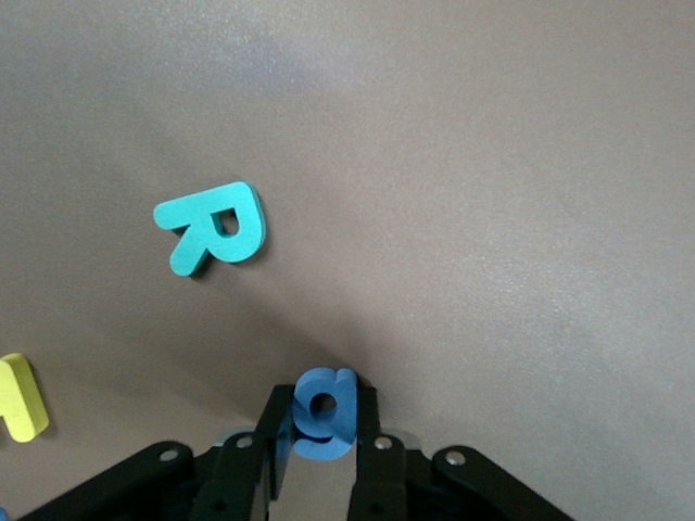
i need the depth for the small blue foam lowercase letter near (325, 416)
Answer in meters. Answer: 0.150
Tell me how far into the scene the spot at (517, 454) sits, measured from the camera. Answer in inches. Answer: 6.5
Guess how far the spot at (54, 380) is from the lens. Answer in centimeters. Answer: 15.7
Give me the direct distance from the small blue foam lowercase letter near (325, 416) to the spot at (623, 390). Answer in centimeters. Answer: 11.4
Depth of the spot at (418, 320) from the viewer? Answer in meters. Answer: 0.154
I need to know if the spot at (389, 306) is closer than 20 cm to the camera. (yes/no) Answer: Yes.
